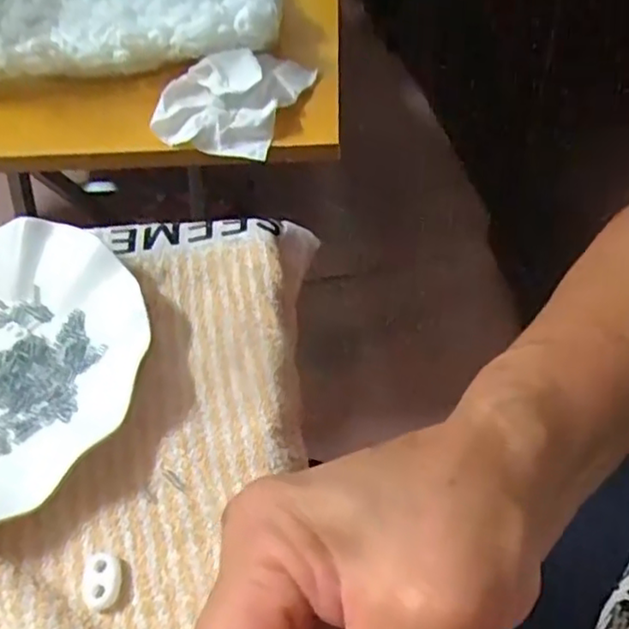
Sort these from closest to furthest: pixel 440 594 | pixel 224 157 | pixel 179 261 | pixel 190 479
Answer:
pixel 440 594, pixel 190 479, pixel 179 261, pixel 224 157

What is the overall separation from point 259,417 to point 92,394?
8.2cm

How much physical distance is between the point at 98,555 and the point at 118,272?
0.487 ft

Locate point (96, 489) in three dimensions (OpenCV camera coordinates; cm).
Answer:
(-10.0, 8.0, 30.6)

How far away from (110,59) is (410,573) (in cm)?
46.4

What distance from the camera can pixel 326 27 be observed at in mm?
544

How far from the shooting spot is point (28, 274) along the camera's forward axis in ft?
1.236

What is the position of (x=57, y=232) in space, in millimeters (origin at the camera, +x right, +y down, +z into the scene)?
(-147, -47, 381)

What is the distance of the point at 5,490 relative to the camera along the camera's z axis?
29.6cm

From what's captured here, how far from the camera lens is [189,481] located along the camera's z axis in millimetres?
306

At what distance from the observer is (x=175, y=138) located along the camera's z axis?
0.462 metres

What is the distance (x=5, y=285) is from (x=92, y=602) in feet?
0.624

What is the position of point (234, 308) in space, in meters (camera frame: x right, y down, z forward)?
(-0.044, -0.004, 0.368)

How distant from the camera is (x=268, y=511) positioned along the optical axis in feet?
0.534

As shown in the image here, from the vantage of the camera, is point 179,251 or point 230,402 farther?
point 179,251

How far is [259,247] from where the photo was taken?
0.394m

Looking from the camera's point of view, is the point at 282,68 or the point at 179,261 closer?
the point at 179,261

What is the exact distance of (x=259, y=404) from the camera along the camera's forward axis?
1.079ft

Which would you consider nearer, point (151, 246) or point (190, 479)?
point (190, 479)

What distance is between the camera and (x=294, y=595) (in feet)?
0.511

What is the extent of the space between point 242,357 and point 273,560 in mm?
194

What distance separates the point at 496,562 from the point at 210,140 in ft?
1.207

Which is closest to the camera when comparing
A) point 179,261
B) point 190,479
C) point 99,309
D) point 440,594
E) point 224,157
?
point 440,594
